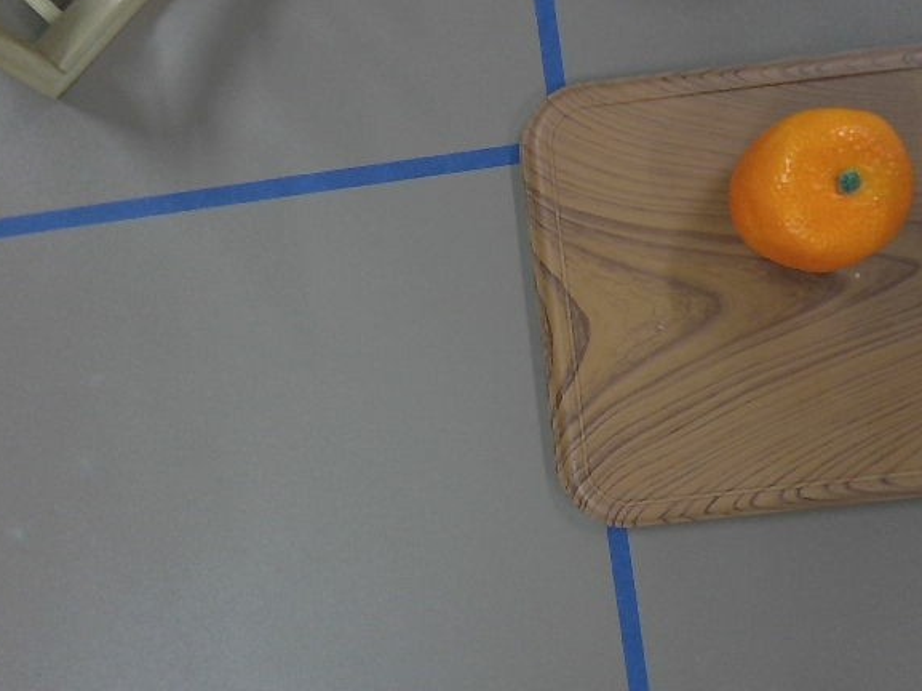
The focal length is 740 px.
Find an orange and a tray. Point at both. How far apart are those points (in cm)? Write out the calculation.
Orange: pixel (825, 186), depth ≈ 30.8 cm
Tray: pixel (724, 383), depth ≈ 35.7 cm
Gap across the image ≈ 9.0 cm
Depth gap = 35.7 - 30.8 = 4.9 cm
Total distance = sqrt(gap across the image^2 + depth gap^2) = sqrt(9.0^2 + 4.9^2) = 10.2 cm
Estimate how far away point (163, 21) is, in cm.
38.4
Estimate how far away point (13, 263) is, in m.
0.38
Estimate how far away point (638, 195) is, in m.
0.36
